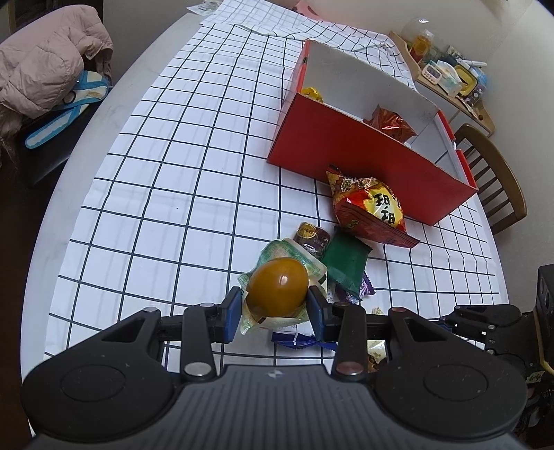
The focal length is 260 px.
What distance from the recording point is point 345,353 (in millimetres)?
67

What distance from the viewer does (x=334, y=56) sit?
0.355m

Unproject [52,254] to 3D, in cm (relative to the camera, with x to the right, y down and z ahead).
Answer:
(-22.2, 2.4, 18.7)

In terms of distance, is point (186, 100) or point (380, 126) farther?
point (380, 126)

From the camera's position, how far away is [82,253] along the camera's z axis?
0.201m

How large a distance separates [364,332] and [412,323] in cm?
2.1

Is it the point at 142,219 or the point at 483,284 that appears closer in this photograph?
the point at 142,219

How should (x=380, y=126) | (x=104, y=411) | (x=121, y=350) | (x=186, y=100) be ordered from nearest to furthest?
(x=104, y=411), (x=121, y=350), (x=186, y=100), (x=380, y=126)

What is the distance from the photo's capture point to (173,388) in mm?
52

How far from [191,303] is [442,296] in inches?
13.16

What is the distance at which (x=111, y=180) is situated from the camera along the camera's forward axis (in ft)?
0.801

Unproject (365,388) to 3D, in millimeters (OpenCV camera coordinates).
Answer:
(22, 39, 52)

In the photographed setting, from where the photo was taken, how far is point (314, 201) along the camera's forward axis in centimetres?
31.4

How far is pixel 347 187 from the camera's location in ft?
0.940

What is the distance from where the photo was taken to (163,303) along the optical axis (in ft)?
0.686

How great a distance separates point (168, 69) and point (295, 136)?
293 mm

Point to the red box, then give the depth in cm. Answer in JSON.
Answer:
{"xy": [374, 163], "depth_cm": 28.2}

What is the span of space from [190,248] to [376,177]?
232 millimetres

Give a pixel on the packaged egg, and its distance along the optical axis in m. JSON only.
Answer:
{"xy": [278, 286], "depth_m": 0.140}
